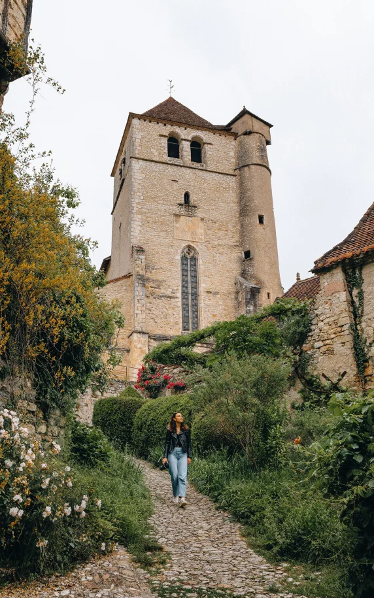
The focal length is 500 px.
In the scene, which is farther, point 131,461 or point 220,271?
point 220,271

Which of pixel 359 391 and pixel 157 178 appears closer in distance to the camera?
pixel 359 391

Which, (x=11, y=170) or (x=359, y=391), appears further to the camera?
(x=359, y=391)

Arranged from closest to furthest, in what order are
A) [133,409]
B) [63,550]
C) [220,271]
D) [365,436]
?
1. [365,436]
2. [63,550]
3. [133,409]
4. [220,271]

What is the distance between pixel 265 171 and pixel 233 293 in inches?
300

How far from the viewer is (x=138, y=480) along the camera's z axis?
7.54 meters

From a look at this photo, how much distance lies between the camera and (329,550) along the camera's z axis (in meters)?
4.74

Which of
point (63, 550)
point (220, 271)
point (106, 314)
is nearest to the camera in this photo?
point (63, 550)

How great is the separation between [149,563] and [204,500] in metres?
2.72

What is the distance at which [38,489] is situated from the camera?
415cm

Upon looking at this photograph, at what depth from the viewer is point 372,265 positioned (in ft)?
33.3

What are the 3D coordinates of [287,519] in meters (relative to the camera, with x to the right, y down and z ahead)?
(1.09, 2.40, 5.34)

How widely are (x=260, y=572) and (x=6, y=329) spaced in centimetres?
351

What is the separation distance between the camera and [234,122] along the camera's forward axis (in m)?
30.3

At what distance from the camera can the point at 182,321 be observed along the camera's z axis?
2476cm

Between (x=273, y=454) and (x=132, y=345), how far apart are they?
620 inches

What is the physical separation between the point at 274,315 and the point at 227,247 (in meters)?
14.8

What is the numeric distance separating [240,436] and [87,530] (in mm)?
3821

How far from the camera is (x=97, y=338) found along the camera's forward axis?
7.08 meters

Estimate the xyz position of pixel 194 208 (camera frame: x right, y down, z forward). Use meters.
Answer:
(0.41, -4.92, 27.20)

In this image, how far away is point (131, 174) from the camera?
1051 inches

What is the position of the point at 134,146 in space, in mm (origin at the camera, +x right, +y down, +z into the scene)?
(-2888, -8380, 27354)

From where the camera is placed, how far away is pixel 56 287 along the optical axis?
5835 mm
